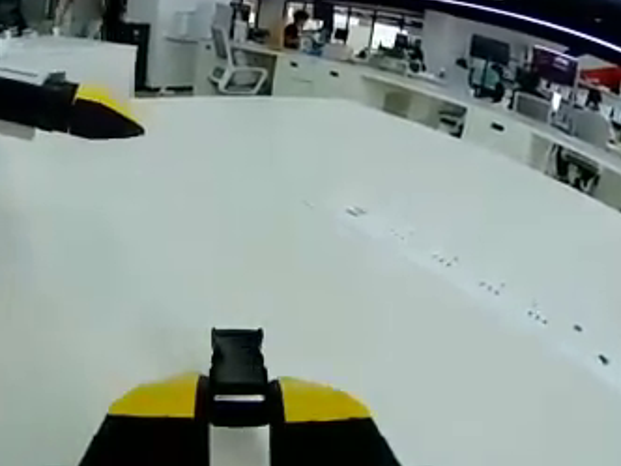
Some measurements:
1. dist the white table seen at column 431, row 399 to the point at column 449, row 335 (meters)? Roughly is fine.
Approx. 0.05 m
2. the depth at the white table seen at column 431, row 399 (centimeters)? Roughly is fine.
Approx. 17 cm
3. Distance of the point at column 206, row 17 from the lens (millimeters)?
Approx. 3513 mm
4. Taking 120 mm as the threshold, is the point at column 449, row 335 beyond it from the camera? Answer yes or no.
Yes
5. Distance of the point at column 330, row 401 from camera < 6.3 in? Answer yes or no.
Yes
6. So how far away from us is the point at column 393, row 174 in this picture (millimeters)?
Approx. 453 mm
